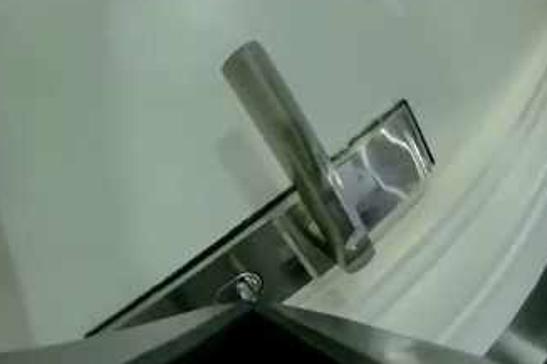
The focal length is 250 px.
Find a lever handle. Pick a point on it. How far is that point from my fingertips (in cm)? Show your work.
Where the fingertips would meet: pixel (236, 304), depth: about 10.7 cm
Lever handle: pixel (252, 72), depth: about 9.8 cm
Ahead = object depth - fingertip depth = 9.8 - 10.7 = -0.9 cm
Right of the fingertips: about 0.7 cm
Down from the fingertips: about -9.9 cm
Total distance = sqrt(ahead^2 + right^2 + down^2) = sqrt((-0.9)^2 + 0.7^2 + (-9.9)^2) = 10.0 cm
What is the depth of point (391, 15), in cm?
18.5
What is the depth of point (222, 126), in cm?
17.0
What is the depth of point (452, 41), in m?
0.202
